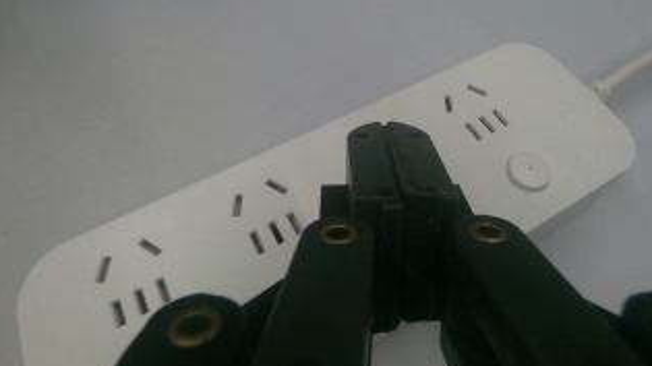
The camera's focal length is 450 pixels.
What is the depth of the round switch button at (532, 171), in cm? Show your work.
Real span ≈ 1.4 cm
Edge pixels: (508, 171), (549, 171)
Apparent span = 549 - 508 = 41 px
Distance = focal length * real span / apparent span = 450 * 1.4 / 41 = 15.4 cm
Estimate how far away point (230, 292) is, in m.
0.129
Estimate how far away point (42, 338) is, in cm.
12.1
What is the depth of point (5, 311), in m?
0.153
